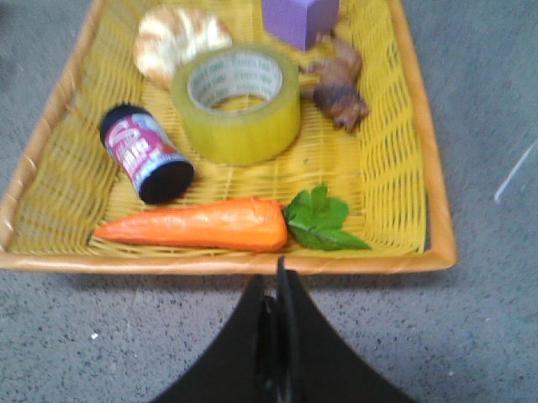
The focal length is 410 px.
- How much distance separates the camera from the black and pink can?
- 30.6 centimetres
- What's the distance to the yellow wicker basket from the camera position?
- 31.1 centimetres
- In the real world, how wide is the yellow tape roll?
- 9.8 centimetres
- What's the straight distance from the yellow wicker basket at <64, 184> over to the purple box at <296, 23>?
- 26.6 centimetres
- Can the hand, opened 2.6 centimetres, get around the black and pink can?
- no
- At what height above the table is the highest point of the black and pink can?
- 5.6 centimetres
